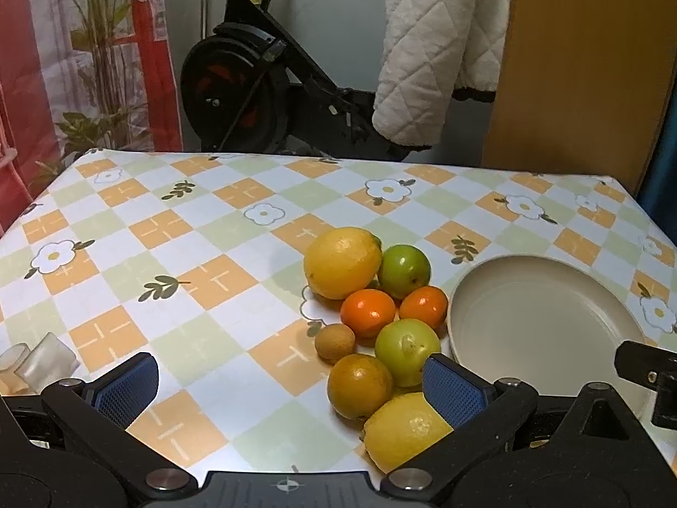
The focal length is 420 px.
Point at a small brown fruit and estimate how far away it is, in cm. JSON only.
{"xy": [335, 341], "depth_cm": 29.1}
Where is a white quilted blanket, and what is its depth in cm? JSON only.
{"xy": [441, 30], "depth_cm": 69.6}
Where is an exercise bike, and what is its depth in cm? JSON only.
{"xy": [264, 67], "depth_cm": 115.2}
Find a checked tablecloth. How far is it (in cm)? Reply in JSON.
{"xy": [188, 261], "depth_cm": 39.1}
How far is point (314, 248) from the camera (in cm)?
33.0
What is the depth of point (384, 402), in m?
0.24
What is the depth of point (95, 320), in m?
0.33
